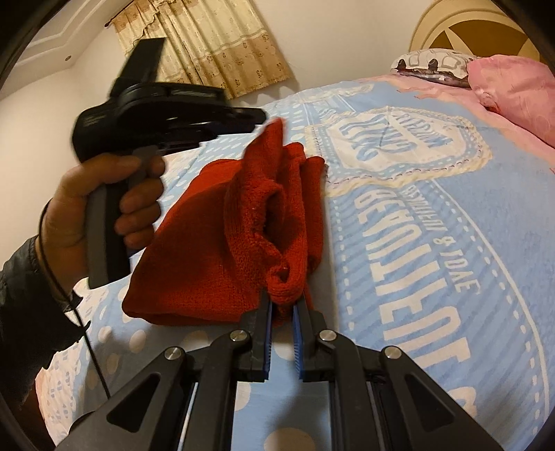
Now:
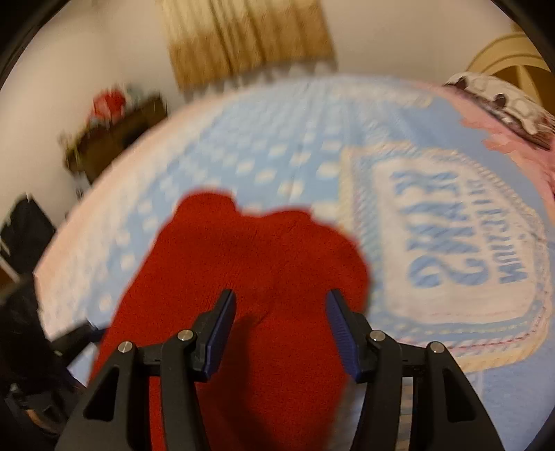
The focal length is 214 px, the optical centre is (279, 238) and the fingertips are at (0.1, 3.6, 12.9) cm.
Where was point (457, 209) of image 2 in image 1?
[388, 128]
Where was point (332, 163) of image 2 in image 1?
[299, 133]
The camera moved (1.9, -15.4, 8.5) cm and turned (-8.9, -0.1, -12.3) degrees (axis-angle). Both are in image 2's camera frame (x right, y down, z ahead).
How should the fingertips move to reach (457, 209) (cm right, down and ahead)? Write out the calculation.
Same point in image 1: (388, 128)
Lens distortion: too large to triangulate
Depth ≈ 18.2 cm
Right of the camera ≈ 20.6 cm
Down from the camera ≈ -3.4 cm
From the fingertips = (right, down, depth) − fingertips = (20.6, -3.4, 18.2) − (0.1, 3.6, 12.9) = (20.5, -7.0, 5.3) cm
Between the fingers? no
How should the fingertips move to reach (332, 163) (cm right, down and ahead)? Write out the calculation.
Same point in image 1: (299, 133)
Lens distortion: too large to triangulate
Depth ≈ 27.5 cm
Right of the camera ≈ 7.3 cm
Down from the camera ≈ -10.3 cm
From the fingertips = (right, down, depth) − fingertips = (7.3, -10.3, 27.5) − (0.1, 3.6, 12.9) = (7.2, -13.9, 14.6) cm
Between the fingers? no
